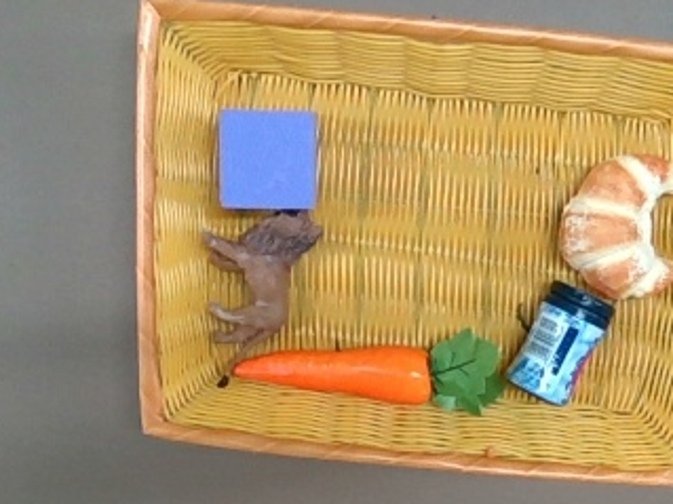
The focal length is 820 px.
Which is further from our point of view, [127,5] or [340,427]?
[127,5]

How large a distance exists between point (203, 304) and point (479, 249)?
0.652 ft

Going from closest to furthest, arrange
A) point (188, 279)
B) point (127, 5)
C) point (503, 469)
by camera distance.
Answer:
point (503, 469) < point (188, 279) < point (127, 5)

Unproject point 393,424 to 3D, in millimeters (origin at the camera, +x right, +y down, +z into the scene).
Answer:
(40, 120, 557)

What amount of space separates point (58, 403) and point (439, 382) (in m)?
0.282

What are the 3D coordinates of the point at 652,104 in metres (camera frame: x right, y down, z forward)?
(0.215, -0.099, 0.553)

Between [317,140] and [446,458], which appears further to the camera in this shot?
[317,140]

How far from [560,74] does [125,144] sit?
0.996ft

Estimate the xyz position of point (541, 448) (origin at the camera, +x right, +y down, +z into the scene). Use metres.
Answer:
(0.141, 0.135, 0.542)

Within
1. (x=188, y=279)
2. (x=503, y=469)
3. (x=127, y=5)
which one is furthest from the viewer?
(x=127, y=5)

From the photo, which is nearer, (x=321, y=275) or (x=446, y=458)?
(x=446, y=458)

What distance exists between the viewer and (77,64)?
1.982 ft

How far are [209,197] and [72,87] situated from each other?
0.408ft

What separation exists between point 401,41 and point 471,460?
27.5 cm

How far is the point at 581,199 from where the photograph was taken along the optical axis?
0.546 m

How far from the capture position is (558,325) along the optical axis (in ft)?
1.790

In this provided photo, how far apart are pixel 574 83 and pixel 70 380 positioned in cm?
41.4

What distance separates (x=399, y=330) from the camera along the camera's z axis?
0.590m

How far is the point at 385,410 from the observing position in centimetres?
57.0

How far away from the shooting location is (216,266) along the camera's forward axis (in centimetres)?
58.7

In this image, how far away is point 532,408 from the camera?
0.574 meters

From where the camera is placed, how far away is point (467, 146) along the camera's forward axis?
0.582 meters

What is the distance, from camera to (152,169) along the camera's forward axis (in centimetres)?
53.3
